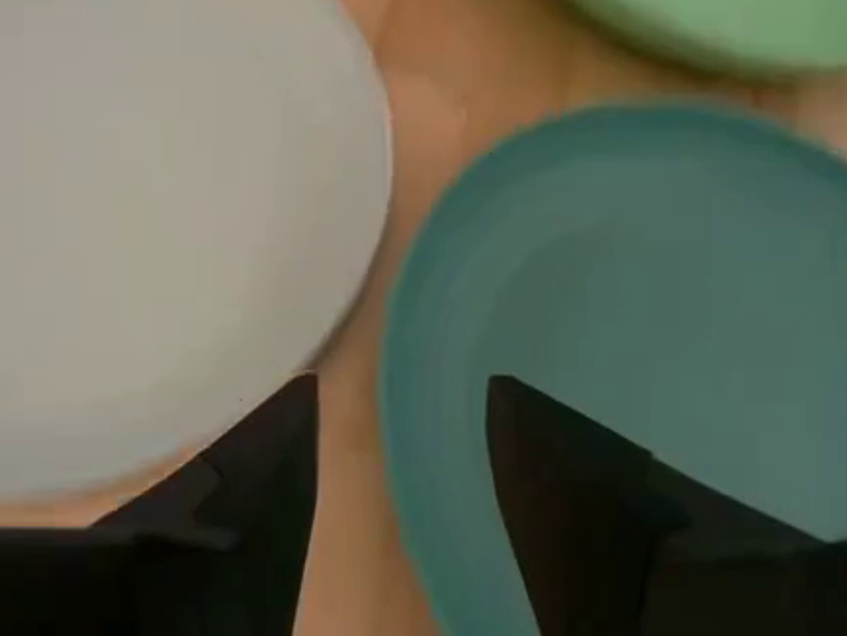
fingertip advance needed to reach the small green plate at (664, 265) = 0.16 m.
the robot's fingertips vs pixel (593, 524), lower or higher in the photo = Higher.
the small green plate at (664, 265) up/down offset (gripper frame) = Down by 0.03 m.
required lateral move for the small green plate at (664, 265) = Right.
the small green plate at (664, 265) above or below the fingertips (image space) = Above.
